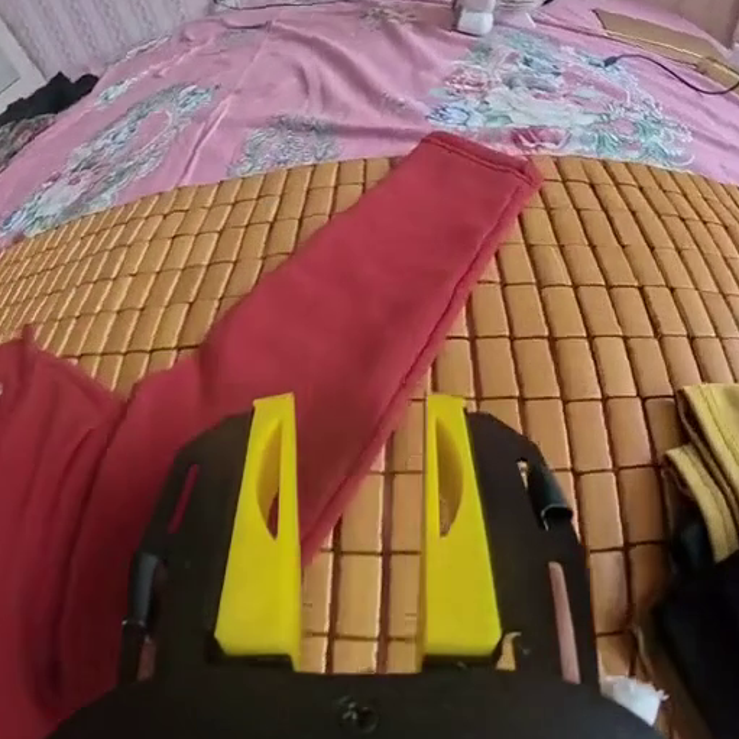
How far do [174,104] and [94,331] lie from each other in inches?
17.59

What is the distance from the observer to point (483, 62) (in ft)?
1.376

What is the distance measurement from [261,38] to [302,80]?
0.329m

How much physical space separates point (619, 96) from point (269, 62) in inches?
19.18

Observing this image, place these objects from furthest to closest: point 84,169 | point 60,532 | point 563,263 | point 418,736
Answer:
point 84,169 → point 563,263 → point 60,532 → point 418,736

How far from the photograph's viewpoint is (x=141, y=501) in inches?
7.29

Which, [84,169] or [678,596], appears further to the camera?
[84,169]

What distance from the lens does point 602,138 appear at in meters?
0.313

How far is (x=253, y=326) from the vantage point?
231 mm

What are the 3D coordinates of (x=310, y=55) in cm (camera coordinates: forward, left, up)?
(49.7, 8.5, 46.4)

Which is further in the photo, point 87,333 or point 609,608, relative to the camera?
point 87,333

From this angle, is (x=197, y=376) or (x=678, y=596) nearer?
(x=678, y=596)

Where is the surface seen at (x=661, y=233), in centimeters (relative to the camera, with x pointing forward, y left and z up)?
(24.0, -20.9, 10.0)

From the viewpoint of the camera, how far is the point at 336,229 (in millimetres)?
267

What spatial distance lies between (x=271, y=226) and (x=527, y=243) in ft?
0.606

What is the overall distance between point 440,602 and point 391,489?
0.122m

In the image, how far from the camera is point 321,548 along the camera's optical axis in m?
0.172

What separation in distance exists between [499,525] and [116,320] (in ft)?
0.976

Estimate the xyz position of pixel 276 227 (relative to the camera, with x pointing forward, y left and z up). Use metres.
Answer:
(0.289, 0.069, 0.106)

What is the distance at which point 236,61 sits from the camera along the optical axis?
554 millimetres

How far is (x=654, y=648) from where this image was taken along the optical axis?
0.379ft

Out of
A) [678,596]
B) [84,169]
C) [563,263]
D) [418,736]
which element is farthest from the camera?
[84,169]

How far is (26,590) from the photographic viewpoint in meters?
0.162
